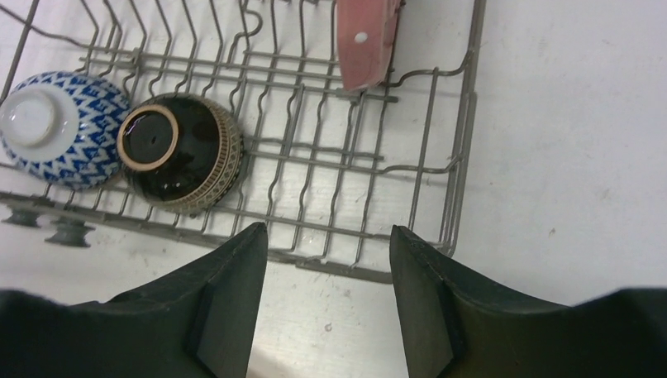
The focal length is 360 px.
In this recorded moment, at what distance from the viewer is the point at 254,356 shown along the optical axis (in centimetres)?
31.9

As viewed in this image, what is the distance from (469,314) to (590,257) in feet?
0.987

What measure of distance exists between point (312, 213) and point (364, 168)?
0.063m

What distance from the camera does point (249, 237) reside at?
0.123 metres

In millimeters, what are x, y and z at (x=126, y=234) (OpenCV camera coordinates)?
(-203, 45, 351)

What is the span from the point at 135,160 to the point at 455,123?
0.274m

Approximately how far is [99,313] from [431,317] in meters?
0.072

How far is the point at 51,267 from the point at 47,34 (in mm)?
239

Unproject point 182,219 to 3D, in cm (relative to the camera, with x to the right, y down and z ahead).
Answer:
(-14.6, 2.9, 34.6)

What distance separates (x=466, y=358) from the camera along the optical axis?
0.220 ft

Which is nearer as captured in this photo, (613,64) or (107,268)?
(613,64)

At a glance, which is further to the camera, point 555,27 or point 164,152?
point 555,27

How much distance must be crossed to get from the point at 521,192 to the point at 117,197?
38.3 cm

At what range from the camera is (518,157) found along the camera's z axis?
1.032 ft

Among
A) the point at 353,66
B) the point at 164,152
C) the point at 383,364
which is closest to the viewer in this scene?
the point at 353,66

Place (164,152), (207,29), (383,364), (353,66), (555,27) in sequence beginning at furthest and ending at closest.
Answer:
(207,29), (555,27), (383,364), (164,152), (353,66)

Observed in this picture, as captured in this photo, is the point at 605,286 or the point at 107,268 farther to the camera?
the point at 107,268

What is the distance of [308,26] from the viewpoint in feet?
1.170

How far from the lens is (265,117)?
13.71 inches

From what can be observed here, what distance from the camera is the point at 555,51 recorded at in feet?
1.062

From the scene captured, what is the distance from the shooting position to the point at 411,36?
1.122ft

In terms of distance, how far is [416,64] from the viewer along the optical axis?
33.7 cm

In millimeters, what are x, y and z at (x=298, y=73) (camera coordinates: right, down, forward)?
(-33, -112, 346)
